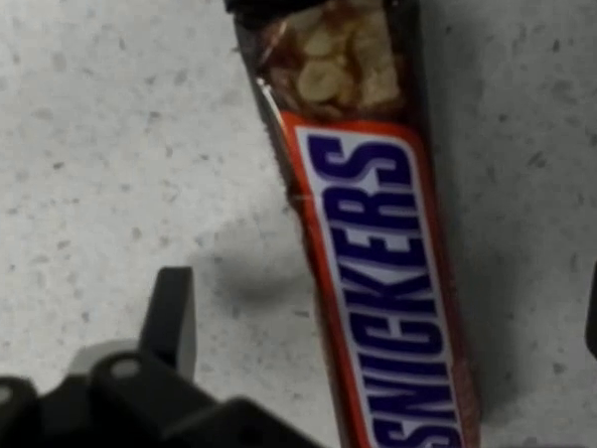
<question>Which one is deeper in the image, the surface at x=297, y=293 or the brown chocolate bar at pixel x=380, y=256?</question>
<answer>the surface at x=297, y=293</answer>
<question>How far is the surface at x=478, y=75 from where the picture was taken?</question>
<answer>roughly 15.3 cm</answer>
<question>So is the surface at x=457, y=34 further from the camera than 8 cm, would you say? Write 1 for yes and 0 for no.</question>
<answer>1</answer>
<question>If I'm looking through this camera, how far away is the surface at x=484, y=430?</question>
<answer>roughly 18.3 cm</answer>
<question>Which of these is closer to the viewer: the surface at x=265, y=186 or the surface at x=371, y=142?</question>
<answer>the surface at x=371, y=142</answer>
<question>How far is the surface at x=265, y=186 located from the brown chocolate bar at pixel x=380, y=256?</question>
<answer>roughly 3.3 cm</answer>
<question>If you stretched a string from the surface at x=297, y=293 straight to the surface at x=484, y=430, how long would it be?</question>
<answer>roughly 5.8 cm</answer>
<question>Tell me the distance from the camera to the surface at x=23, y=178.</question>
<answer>roughly 16.2 cm</answer>
